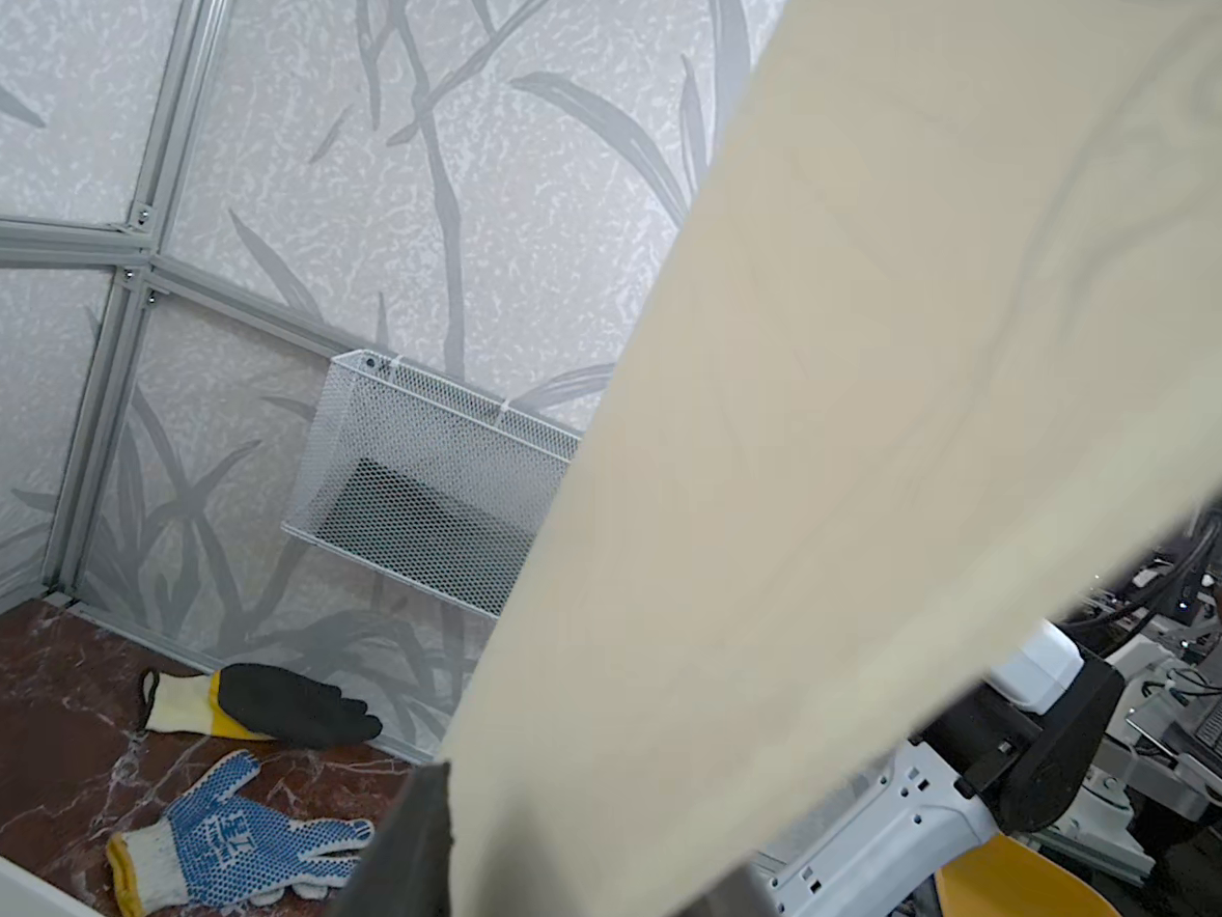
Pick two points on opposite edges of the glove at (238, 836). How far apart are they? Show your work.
True size: about 13.1 cm
Edge pixels: (226, 757), (249, 902)
Size in pixels = sqrt((249 - 226)^2 + (902 - 757)^2) = 147 px
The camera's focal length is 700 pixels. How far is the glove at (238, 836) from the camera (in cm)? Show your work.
Depth = focal length * true size / size in pixels = 700 * 13.1 / 147 = 62.4 cm
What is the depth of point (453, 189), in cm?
77.1
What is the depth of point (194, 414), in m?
0.827
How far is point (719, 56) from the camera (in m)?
0.730
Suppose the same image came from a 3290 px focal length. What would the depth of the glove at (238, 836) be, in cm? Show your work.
Depth = focal length * true size / size in pixels = 3290 * 13.1 / 147 = 293.2 cm
